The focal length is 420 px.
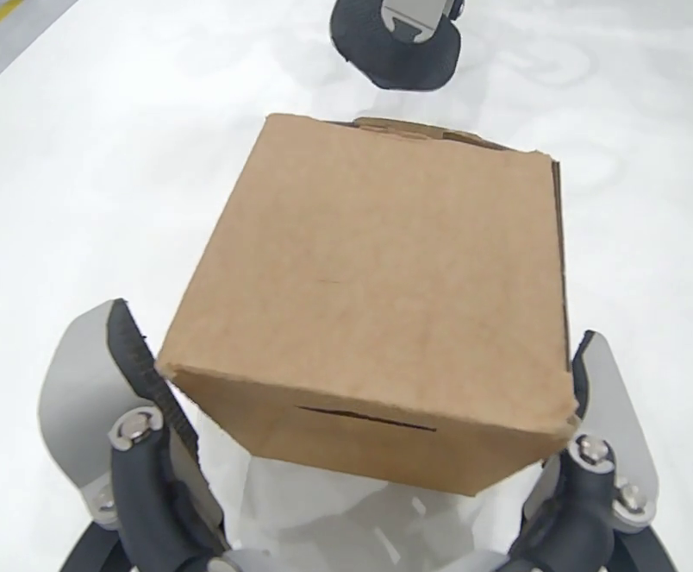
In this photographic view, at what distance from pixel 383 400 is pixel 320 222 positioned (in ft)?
0.151

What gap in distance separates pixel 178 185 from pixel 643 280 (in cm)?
23.6

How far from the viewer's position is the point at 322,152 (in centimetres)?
11.4

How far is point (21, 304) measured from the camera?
18.4 cm

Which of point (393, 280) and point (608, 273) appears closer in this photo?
point (393, 280)

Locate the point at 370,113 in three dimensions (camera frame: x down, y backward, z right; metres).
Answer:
(-0.103, -0.253, 0.014)

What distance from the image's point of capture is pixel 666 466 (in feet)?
0.453

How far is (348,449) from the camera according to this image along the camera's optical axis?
0.110 meters

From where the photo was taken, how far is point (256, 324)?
83 millimetres

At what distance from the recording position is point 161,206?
0.215 metres

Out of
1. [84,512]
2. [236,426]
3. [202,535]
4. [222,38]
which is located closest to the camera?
[202,535]

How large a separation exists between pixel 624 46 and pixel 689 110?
0.264 ft

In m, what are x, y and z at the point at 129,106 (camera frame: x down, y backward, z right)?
(-0.110, -0.263, -0.133)

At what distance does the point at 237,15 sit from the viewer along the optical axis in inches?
12.75

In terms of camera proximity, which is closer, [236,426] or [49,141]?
[236,426]

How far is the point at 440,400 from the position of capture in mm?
72

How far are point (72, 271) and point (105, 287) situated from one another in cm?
2.0

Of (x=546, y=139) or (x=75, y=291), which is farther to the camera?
(x=546, y=139)

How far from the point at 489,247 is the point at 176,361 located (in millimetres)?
71

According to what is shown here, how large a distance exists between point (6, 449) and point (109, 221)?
111mm

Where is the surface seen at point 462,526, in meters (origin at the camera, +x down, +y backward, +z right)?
(0.080, -0.129, 0.039)

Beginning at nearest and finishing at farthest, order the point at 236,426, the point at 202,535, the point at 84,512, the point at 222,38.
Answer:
the point at 202,535
the point at 236,426
the point at 84,512
the point at 222,38

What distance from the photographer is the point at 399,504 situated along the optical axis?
13.4 cm
